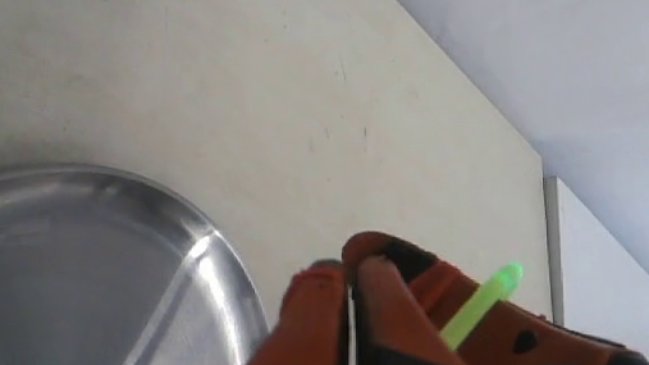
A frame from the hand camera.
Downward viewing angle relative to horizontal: 36 degrees
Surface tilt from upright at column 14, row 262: 85 degrees
